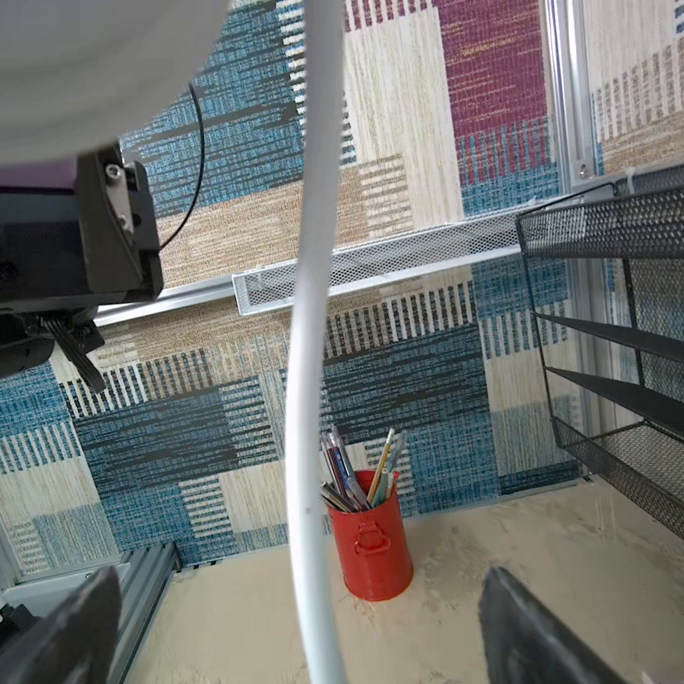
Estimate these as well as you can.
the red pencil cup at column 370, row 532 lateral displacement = 3 in to the right
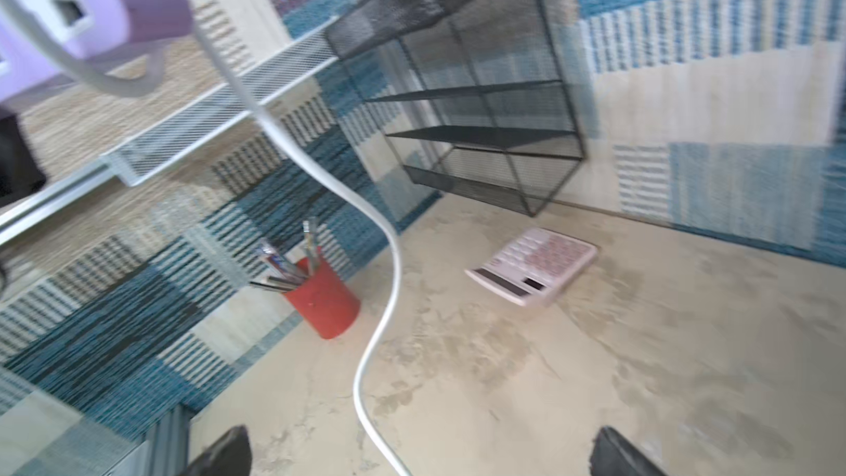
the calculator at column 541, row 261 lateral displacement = 6 in to the right
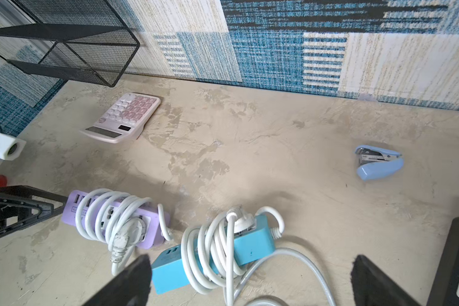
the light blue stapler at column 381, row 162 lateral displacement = 7 in to the right
